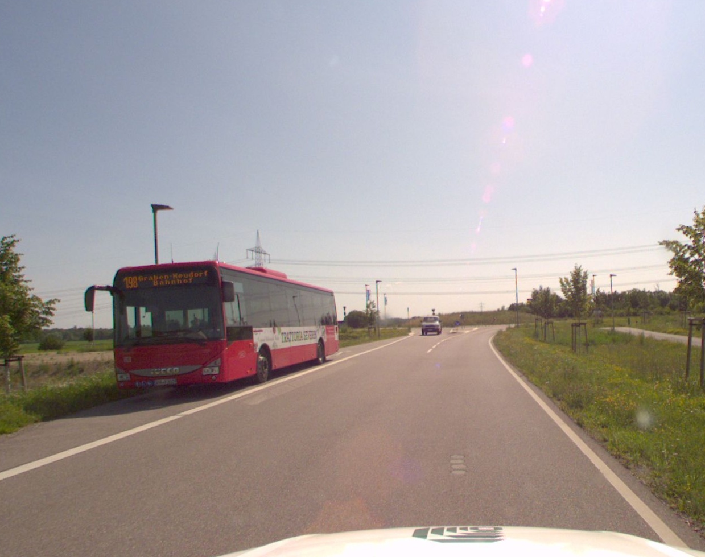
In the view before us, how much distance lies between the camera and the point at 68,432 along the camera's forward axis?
8810 mm

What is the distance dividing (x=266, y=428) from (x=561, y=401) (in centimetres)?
477

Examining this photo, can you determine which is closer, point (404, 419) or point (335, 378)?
point (404, 419)

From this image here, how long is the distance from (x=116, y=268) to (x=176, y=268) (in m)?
1.66

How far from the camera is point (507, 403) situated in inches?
364

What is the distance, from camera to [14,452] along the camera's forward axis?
7685 mm

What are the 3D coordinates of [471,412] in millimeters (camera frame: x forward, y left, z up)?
(8529, -1940, -2114)

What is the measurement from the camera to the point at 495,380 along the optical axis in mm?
12949

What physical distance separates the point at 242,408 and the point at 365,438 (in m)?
3.97

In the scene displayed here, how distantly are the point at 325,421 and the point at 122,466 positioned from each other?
116 inches

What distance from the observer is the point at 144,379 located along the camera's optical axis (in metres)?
12.8

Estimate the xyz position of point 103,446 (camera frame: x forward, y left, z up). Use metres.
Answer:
(7.64, 3.11, -2.15)

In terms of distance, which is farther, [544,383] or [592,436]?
[544,383]

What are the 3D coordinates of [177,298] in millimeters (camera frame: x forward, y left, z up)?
(13051, 3704, -485)

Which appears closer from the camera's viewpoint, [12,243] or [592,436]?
[592,436]

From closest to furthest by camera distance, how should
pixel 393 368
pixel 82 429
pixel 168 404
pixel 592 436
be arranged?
pixel 592 436 → pixel 82 429 → pixel 168 404 → pixel 393 368

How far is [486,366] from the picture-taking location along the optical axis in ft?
57.1

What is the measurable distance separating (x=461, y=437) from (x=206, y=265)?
8.03 meters

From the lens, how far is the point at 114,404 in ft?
41.2

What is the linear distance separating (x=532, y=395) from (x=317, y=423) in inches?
171

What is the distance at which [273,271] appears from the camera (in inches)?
673

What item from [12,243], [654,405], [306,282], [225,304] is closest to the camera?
[654,405]

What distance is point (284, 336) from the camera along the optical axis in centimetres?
1687
